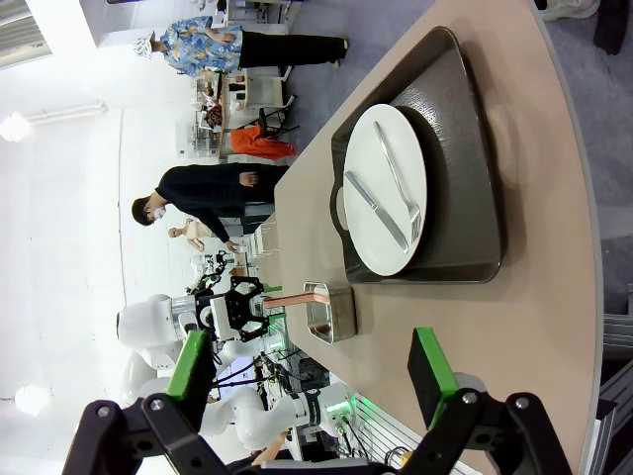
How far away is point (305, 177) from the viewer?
3.190 feet

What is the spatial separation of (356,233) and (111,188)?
430.0 cm

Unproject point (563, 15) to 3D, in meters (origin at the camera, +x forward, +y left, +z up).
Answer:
(0.823, -0.835, 0.775)

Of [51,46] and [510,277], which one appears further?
[51,46]

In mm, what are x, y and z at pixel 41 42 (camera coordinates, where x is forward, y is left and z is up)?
(2926, 3426, 2493)

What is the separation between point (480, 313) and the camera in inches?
14.76

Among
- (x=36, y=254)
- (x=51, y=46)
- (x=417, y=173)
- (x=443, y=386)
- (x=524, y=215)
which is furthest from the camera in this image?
(x=36, y=254)

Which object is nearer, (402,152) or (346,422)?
(402,152)

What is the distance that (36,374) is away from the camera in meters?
3.300

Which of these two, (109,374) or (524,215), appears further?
(109,374)

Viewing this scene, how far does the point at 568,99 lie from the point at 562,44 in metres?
1.104

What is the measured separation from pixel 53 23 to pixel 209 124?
2322mm

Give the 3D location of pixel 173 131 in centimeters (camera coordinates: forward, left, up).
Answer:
(431.2, 190.7, 148.6)

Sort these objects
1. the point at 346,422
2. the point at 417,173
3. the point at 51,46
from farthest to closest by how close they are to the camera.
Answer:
the point at 51,46 → the point at 346,422 → the point at 417,173

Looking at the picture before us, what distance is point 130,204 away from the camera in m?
4.033

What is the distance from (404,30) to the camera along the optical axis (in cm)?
181.6

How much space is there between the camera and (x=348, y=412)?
3.656 ft

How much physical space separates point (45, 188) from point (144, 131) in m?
1.540

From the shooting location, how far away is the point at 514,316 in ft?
1.065

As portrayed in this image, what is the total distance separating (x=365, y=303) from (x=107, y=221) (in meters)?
4.217

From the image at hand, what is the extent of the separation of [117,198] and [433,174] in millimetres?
4439

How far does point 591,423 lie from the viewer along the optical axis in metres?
0.225

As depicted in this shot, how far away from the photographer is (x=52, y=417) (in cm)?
330.7
